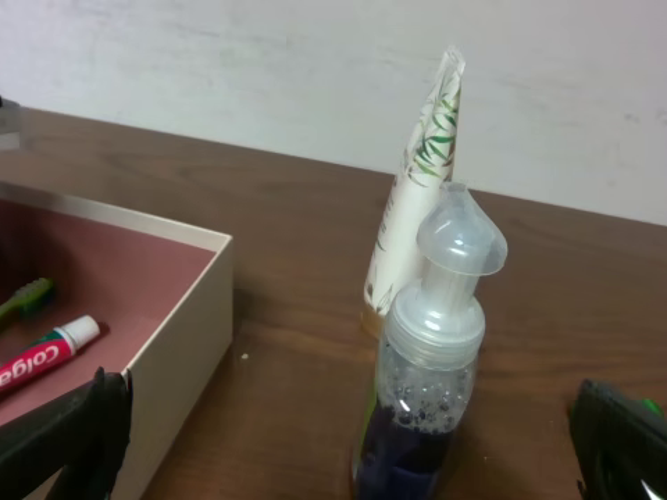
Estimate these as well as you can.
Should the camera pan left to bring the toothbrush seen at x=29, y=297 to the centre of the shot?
yes

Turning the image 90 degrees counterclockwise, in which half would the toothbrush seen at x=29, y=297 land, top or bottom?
bottom

